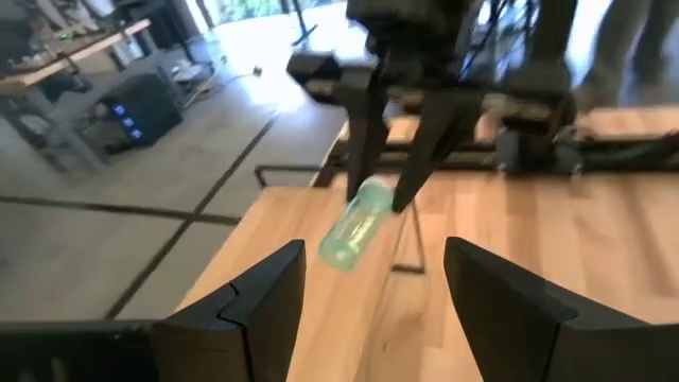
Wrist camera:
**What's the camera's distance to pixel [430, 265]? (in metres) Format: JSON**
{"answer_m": 0.482}

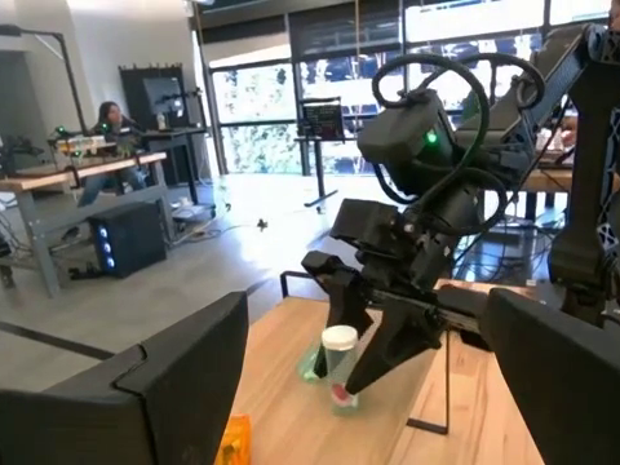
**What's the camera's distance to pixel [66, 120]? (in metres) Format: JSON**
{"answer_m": 3.787}

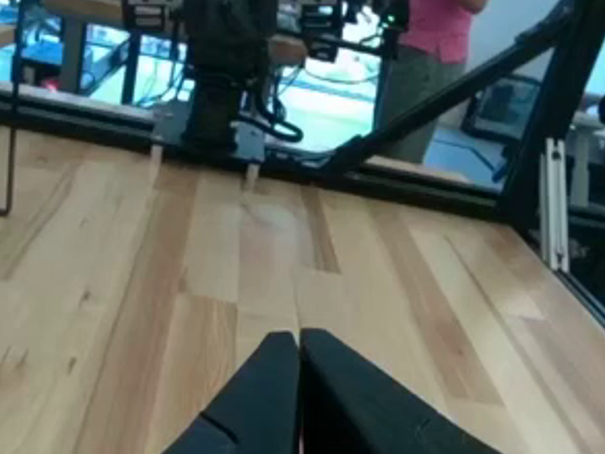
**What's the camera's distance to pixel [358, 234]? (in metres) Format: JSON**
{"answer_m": 0.661}

